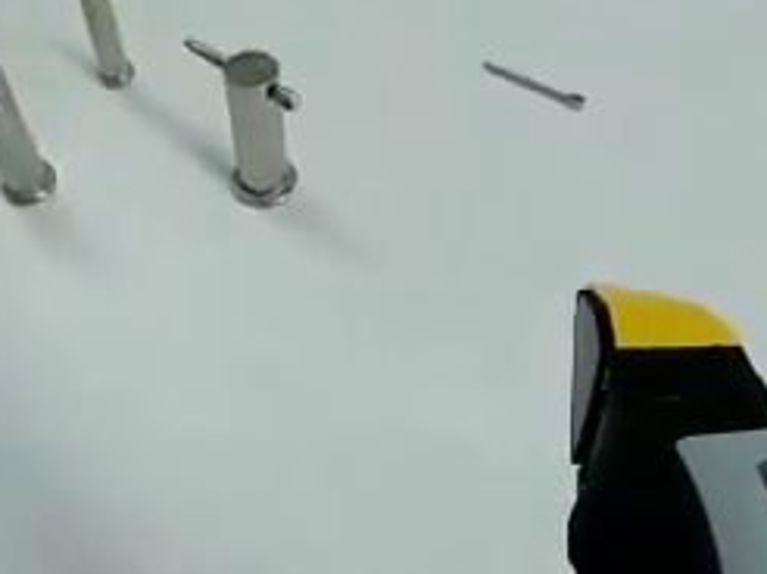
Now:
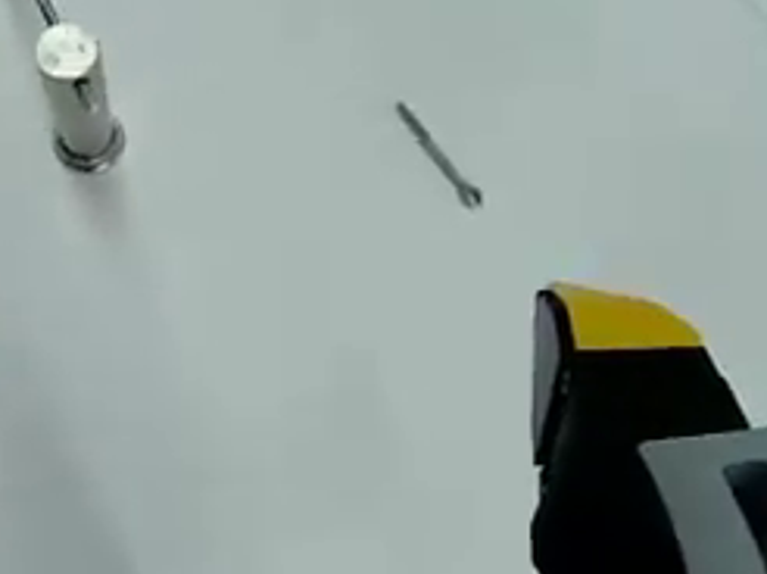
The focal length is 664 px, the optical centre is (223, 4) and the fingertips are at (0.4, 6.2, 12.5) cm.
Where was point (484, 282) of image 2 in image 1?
[621, 155]
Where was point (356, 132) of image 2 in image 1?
[466, 92]
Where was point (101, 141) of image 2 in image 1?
[280, 176]
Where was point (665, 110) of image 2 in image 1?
out of view
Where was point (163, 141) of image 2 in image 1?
[330, 156]
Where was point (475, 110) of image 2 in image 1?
[544, 41]
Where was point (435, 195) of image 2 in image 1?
[548, 114]
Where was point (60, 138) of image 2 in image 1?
[244, 185]
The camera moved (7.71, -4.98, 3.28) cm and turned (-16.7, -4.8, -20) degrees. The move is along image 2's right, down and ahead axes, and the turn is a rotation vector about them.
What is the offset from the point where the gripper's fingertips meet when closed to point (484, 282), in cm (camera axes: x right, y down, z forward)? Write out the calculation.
In image 1: (621, 155)
Lens distortion: too large to triangulate
Depth by eye ≈ 21.5 cm
Right of the camera ≈ 9.6 cm
Down from the camera ≈ 10.2 cm
Offset = (right, down, depth) − fingertips = (9.6, 10.2, 21.5) − (0.4, 6.2, 12.5) = (9.2, 4.0, 9.0) cm
Would closing now pinch that exact spot? no
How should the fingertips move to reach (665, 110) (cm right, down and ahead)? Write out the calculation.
In image 1: out of view, so can't triangulate
Depth by eye ≈ 26.4 cm
Right of the camera ≈ 21.2 cm
Down from the camera ≈ 5.1 cm
Offset = (right, down, depth) − fingertips = (21.2, 5.1, 26.4) − (0.4, 6.2, 12.5) = (20.8, -1.1, 13.9) cm
Would closing now pinch that exact spot? no
